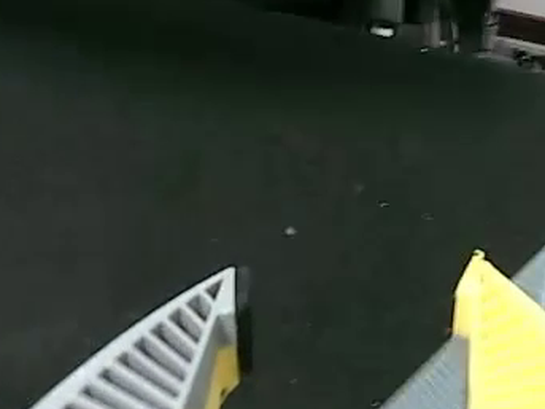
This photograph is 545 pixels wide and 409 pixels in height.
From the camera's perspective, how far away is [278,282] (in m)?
0.328

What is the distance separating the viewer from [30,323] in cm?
29.7

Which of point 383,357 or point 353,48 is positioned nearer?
point 383,357

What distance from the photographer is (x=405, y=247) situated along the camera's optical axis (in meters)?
0.353

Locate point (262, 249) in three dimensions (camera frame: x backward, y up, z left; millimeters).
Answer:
(-339, -21, 4)

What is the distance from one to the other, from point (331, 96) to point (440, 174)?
3.08 inches

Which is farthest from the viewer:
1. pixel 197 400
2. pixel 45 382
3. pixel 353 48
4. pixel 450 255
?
pixel 353 48

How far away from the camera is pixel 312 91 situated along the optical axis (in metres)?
0.417

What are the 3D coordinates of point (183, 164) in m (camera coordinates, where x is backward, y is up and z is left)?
(-0.365, 0.020, 0.045)

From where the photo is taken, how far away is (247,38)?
17.26 inches

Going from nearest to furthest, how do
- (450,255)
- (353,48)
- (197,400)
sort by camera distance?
(197,400) → (450,255) → (353,48)

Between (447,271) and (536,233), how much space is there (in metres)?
0.061

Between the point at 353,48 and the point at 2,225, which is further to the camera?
the point at 353,48

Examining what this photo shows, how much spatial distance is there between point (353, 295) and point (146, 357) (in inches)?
8.95

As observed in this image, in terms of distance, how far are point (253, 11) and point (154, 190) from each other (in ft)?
0.536

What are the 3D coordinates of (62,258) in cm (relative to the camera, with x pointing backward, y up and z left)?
(-31.9, -2.3, 9.1)

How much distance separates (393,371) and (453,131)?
0.163m

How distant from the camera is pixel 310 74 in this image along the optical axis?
426mm

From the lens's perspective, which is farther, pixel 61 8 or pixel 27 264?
pixel 61 8

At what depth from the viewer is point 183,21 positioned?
440 millimetres

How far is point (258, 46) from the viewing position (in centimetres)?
43.4

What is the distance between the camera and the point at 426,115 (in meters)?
0.419

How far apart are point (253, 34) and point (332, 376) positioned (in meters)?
0.227
